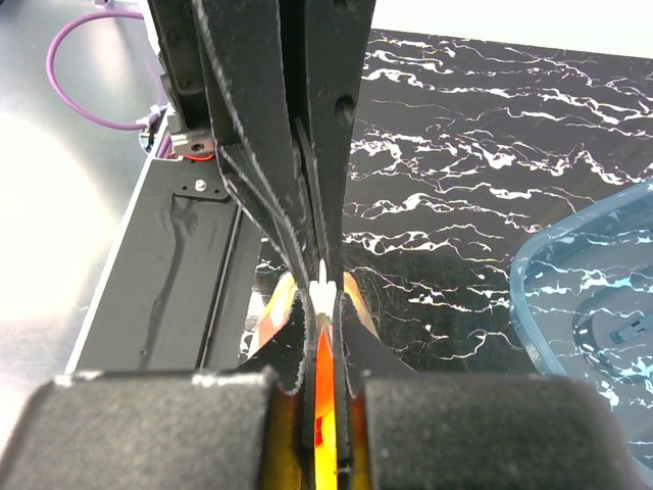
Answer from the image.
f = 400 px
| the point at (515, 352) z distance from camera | 42.2 cm |
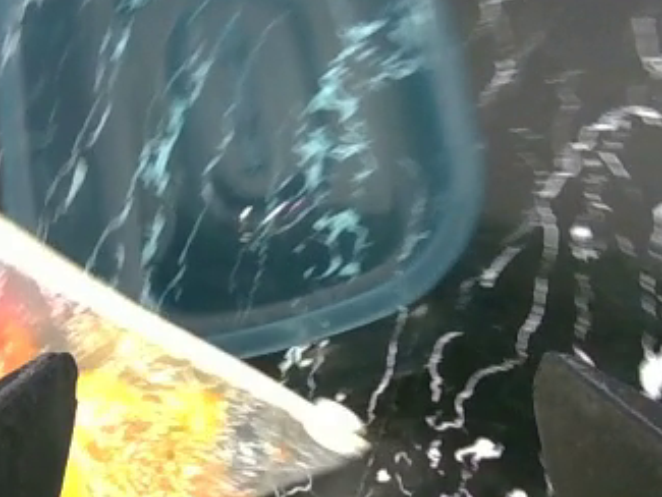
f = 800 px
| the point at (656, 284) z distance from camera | 43.1 cm |
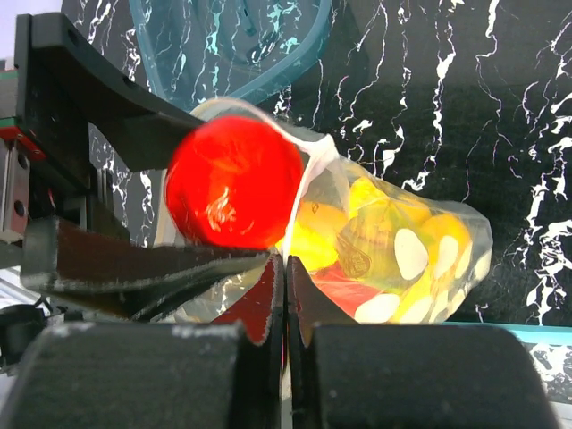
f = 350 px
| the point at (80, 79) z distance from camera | 15.6 cm |
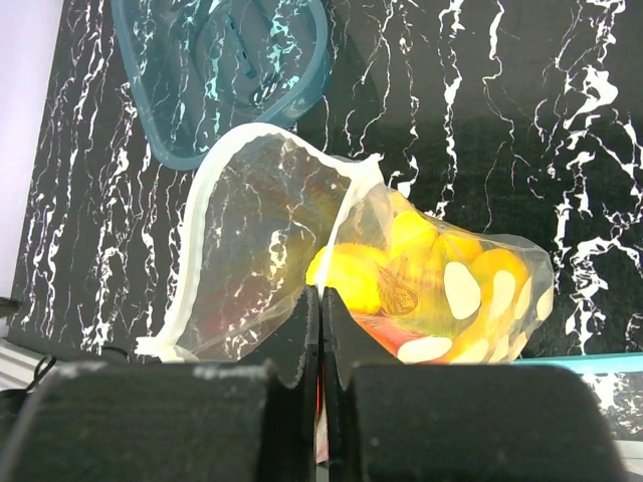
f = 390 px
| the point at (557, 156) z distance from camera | 34.8 cm |
